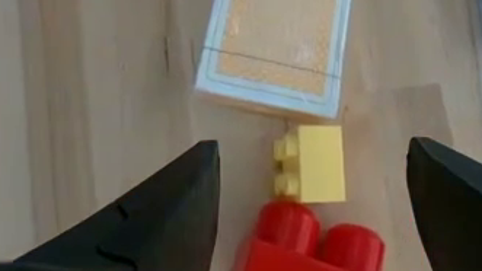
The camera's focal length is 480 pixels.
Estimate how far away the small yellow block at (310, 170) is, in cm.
19.9
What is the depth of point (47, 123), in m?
0.21
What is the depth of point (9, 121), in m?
0.20
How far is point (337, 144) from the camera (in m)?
0.20
